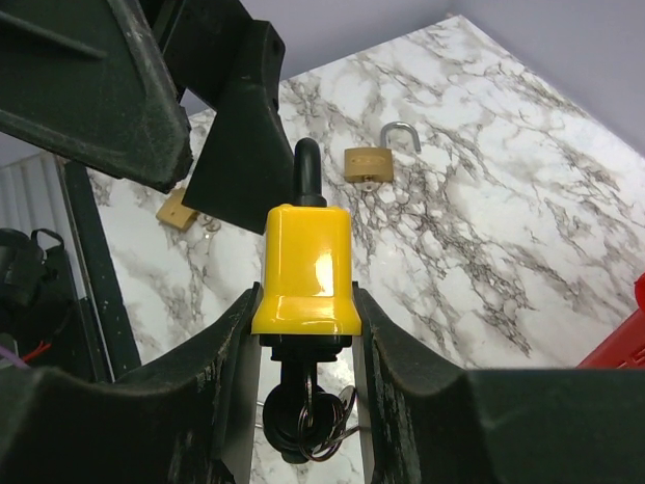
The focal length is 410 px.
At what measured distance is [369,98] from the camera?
650 mm

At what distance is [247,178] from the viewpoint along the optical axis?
18.5 centimetres

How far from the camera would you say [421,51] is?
706mm

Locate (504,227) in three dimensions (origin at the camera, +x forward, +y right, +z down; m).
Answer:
(0.515, 0.231, -0.018)

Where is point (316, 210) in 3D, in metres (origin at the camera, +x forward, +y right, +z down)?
(0.107, -0.002, -0.008)

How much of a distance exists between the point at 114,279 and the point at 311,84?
1.390 feet

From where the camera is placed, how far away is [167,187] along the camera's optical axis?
0.278ft

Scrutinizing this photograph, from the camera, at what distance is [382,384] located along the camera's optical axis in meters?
0.077

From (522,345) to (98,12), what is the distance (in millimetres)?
466

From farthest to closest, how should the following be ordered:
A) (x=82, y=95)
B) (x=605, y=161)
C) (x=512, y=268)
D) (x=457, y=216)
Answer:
1. (x=605, y=161)
2. (x=457, y=216)
3. (x=512, y=268)
4. (x=82, y=95)

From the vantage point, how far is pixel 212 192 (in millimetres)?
190

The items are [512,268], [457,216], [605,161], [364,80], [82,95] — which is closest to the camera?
[82,95]

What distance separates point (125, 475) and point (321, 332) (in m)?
0.052

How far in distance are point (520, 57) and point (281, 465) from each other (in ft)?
2.334

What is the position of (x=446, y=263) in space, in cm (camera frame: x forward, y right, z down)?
(49.3, 15.0, 2.6)

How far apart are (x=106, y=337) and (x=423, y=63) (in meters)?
0.628

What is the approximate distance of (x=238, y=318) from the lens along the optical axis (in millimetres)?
114

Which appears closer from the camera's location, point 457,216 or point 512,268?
point 512,268

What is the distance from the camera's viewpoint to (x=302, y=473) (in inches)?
15.19

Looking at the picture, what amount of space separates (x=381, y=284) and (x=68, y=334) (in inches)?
14.52

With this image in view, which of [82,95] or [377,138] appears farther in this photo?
[377,138]

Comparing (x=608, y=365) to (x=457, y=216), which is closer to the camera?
(x=608, y=365)

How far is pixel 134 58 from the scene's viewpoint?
0.088 m
